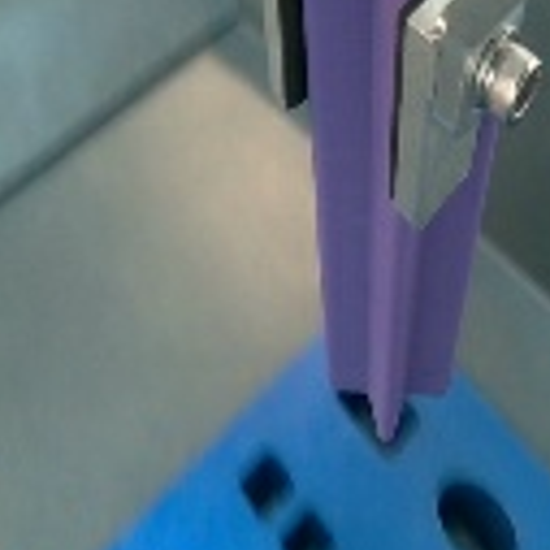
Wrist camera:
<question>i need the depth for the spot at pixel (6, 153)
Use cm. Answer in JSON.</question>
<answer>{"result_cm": 52.9}</answer>
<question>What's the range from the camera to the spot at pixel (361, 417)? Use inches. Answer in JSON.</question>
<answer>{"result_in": 14.8}</answer>
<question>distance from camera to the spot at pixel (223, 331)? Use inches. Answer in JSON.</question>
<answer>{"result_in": 18.1}</answer>
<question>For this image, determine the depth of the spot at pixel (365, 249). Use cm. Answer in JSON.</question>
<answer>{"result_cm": 18.1}</answer>
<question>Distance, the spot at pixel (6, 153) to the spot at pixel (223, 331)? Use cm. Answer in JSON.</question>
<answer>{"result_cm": 20.7}</answer>
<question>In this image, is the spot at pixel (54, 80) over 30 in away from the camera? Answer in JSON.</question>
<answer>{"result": false}</answer>
